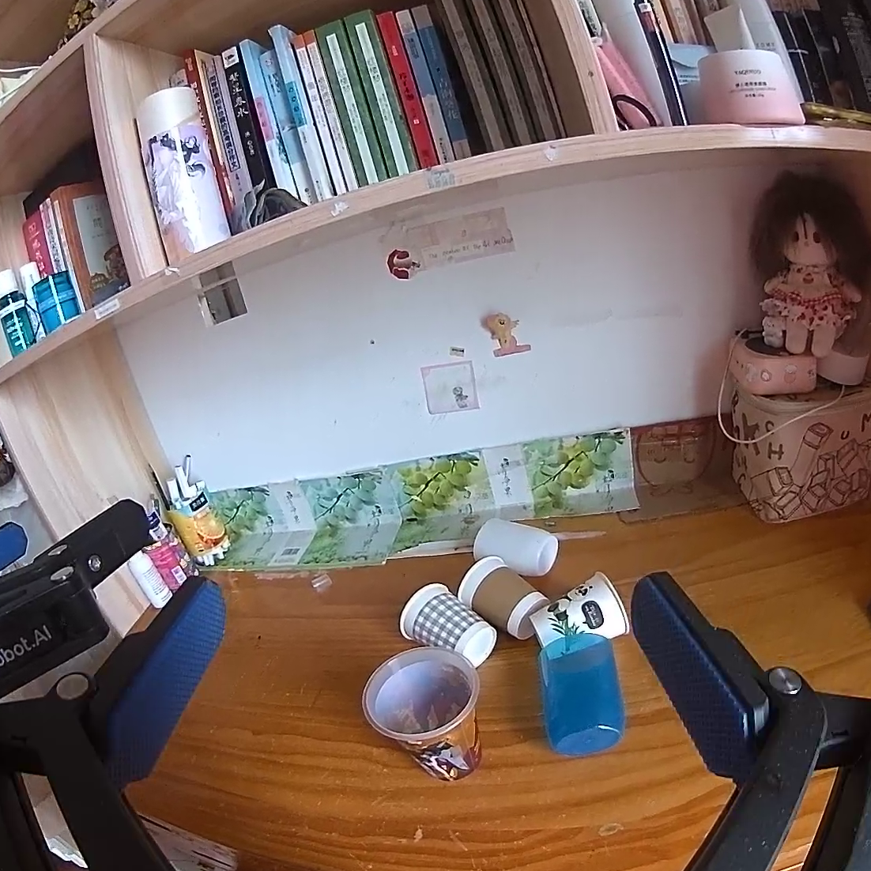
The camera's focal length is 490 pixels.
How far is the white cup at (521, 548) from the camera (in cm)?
61.4
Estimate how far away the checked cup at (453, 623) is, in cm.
51.0
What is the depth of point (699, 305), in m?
0.559
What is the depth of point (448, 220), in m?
0.577
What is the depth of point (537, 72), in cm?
35.4
